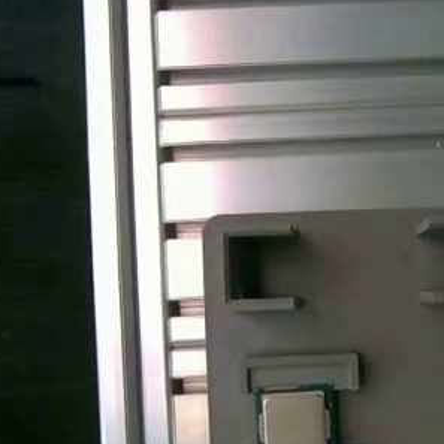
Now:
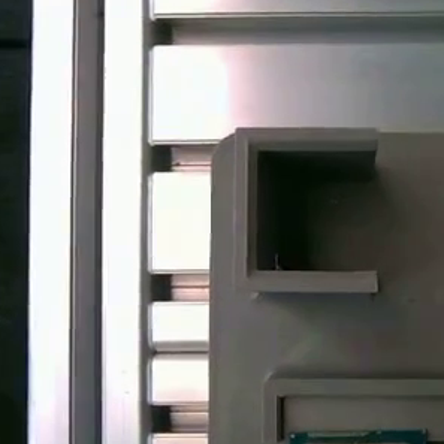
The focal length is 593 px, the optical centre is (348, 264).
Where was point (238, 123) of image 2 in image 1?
[218, 209]
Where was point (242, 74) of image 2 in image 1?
[219, 177]
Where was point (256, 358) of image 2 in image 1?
[233, 347]
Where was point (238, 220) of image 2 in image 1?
[219, 274]
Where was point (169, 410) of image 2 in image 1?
[182, 381]
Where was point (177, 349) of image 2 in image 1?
[186, 344]
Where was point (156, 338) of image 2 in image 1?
[173, 339]
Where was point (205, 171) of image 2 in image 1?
[198, 236]
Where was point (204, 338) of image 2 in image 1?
[202, 337]
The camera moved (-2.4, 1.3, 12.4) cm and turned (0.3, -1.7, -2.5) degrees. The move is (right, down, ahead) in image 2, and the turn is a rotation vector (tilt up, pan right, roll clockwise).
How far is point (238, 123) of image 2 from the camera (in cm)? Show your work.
Same point in image 1: (218, 209)
Lens distortion: small
Corrected for the turn = (218, 209) rotated by (-0.3, 1.7, 2.5) degrees = (239, 207)
Disparity in y = 207 - 123 = 84 px
Pixels from centre = 207 - 264 = -57 px
Depth = (focal length * move down - pixels from centre * move ahead) / disparity = (593 * 1.3 - (-57) * 12.4) / 84 = (770.9 - (-706.8)) / 84 = 1477.7 / 84 = 17.6 cm
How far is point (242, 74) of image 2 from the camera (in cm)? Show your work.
Same point in image 1: (219, 177)
Lens distortion: small
Corrected for the turn = (219, 177) rotated by (-0.3, 1.7, 2.5) degrees = (241, 176)
Disparity in y = 176 - 74 = 102 px
Pixels from centre = 176 - 264 = -88 px
Depth = (focal length * move down - pixels from centre * move ahead) / disparity = (593 * 1.3 - (-88) * 12.4) / 102 = (770.9 - (-1091.2)) / 102 = 1862.1 / 102 = 18.3 cm
